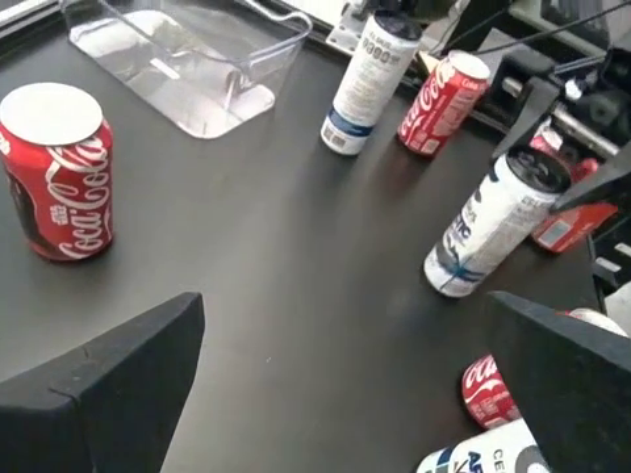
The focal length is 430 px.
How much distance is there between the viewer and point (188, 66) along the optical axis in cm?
40.7

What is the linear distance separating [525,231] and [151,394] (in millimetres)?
342

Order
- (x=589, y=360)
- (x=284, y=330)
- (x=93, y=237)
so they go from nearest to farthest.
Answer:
(x=589, y=360) → (x=93, y=237) → (x=284, y=330)

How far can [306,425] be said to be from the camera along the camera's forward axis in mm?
317

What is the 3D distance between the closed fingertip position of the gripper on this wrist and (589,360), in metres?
0.054

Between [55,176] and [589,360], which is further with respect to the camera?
[55,176]

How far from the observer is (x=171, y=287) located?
0.349 metres

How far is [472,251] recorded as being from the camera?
1.256 ft

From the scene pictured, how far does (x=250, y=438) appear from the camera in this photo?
299 mm

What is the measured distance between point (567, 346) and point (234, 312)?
0.301m

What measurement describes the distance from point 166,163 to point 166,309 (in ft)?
1.202

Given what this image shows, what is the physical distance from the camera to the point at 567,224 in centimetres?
50.3

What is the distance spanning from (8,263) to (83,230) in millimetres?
70

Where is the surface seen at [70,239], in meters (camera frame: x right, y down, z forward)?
(-0.181, 0.002, 0.309)

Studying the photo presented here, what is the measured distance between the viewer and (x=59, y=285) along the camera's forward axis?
32.0 centimetres

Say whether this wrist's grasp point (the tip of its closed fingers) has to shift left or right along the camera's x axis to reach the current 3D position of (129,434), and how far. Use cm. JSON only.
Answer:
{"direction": "left", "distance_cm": 3.9}

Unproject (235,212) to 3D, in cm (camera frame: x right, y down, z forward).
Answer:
(-7.9, -2.4, 41.9)

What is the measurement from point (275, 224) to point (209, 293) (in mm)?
104

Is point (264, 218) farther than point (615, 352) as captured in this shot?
Yes

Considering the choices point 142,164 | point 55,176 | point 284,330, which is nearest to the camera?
point 55,176

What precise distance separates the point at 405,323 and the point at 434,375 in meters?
0.052

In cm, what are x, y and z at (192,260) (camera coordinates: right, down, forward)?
(-10.8, 2.1, 37.0)

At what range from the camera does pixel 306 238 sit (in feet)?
1.404

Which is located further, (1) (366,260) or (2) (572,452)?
(1) (366,260)

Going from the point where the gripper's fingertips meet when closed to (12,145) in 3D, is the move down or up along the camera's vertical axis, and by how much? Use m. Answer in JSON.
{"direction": "up", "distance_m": 0.073}

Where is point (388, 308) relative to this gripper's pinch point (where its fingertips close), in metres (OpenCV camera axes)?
(0.062, 0.048, 0.298)

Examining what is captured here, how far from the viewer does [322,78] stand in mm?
621
